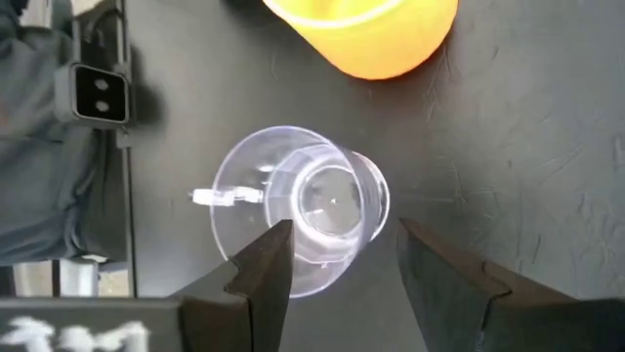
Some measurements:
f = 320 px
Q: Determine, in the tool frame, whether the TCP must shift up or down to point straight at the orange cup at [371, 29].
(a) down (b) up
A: b
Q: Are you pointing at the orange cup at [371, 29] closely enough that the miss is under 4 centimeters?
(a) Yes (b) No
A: b
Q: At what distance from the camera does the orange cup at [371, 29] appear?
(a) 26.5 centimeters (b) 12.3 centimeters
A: b
